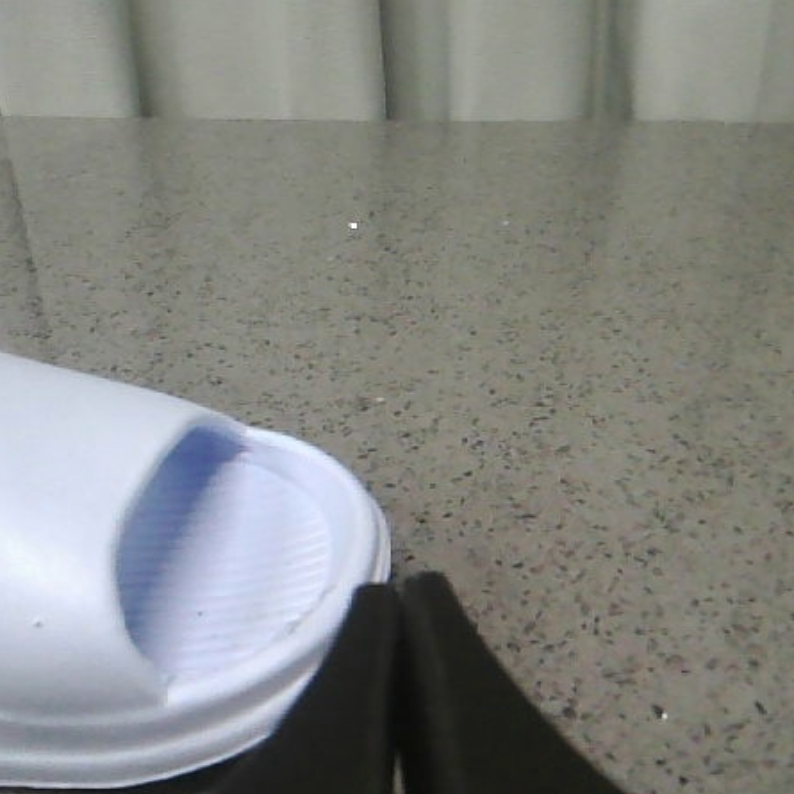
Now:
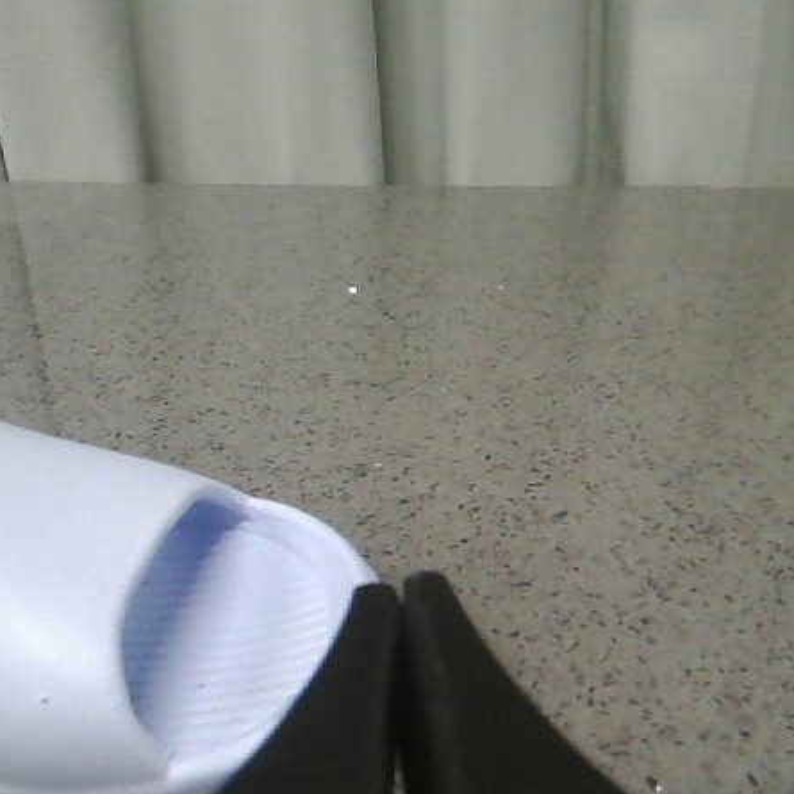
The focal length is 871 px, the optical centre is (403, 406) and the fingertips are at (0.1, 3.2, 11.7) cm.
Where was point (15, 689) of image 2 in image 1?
[7, 614]
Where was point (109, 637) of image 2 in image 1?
[103, 565]
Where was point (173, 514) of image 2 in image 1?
[169, 444]
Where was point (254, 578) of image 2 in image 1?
[253, 508]
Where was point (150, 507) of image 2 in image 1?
[145, 437]
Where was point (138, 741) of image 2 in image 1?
[135, 667]
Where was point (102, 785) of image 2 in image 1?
[99, 711]
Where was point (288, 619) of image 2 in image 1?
[288, 548]
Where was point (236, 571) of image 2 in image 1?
[235, 502]
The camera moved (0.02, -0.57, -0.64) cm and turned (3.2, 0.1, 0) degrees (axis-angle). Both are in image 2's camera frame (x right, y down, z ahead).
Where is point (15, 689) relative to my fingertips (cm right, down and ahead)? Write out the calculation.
Match in image 1: (7, 614)
Lens distortion: small, but the parallax is too slight for a reliable depth
Estimated depth ≈ 15.2 cm
Right of the camera = (x - centre x) × depth / focal length = (15 - 403) × 15.2 / 871 = -6.8 cm
Down from the camera = (y - centre y) × depth / focal length = (689 - 406) × 15.2 / 871 = 4.9 cm
Offset = (right, down, depth) - fingertips = (-6.8, 4.9, 15.2) - (0.1, 3.2, 11.7) = (-6.9, 1.7, 3.5) cm
Would the fingertips close on that exact spot? no
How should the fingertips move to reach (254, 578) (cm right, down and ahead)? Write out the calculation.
Match in image 1: (253, 508)
Lens distortion: small
Without the rotation = (253, 508) rotated by (-3.2, -0.1, 0) degrees = (250, 558)
Shift in y = 558 - 578 = -20 px
Pixels from centre = 558 - 406 = 152 px
Depth = (focal length × move down - pixels from centre × move ahead) / shift = (871 × (-0.57) - 152 × (-0.64)) / (-20) = (-496.47 - (-97.28)) / (-20) = -399.19 / (-20) = 20.0 cm
Right of the camera = (x - centre x) × depth / focal length = (254 - 403) × 20.0 / 871 = -3.4 cm
Down from the camera = (y - centre y) × depth / focal length = (578 - 406) × 20.0 / 871 = 3.9 cm
Offset = (right, down, depth) - fingertips = (-3.4, 3.9, 20.0) - (0.1, 3.2, 11.7) = (-3.5, 0.7, 8.3) cm
Would the fingertips close on that exact spot? no
